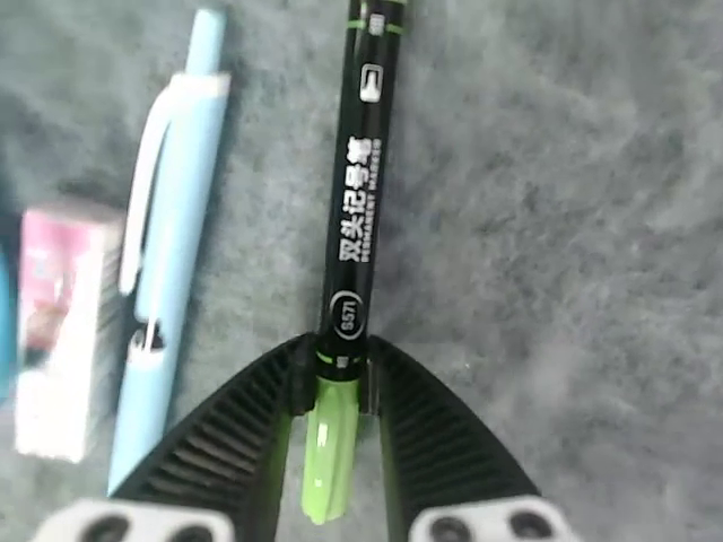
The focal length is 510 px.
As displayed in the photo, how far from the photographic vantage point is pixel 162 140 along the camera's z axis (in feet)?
0.328

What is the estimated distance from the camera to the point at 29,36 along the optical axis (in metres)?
0.100

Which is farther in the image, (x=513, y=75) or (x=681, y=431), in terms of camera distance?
(x=681, y=431)

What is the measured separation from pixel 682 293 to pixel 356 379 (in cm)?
7.6

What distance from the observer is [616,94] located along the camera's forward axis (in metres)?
0.101

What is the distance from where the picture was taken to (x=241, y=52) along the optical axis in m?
0.101

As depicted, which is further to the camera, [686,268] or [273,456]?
[686,268]

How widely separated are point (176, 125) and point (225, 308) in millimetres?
44

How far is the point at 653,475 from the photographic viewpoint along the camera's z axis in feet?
0.432

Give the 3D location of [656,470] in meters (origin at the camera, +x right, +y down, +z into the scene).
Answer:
(0.073, 0.051, 0.131)

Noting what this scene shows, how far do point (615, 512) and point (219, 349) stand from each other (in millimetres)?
111

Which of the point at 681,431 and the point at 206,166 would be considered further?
the point at 681,431

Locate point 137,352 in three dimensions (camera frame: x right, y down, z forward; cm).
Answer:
(-5.3, 1.8, 11.4)

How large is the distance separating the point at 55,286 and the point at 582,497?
0.134m

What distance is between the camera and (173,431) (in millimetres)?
91

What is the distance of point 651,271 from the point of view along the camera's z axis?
113mm

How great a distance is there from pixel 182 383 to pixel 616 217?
10.9 centimetres

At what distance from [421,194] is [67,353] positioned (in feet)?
0.269

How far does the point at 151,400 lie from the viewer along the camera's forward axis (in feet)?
0.388

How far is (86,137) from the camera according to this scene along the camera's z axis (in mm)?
107

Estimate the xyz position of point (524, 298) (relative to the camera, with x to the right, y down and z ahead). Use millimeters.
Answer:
(35, 6, 116)
